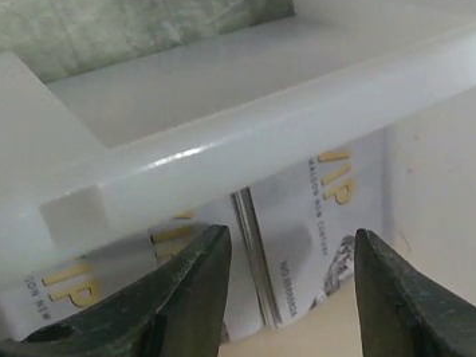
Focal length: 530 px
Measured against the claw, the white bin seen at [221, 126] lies left.
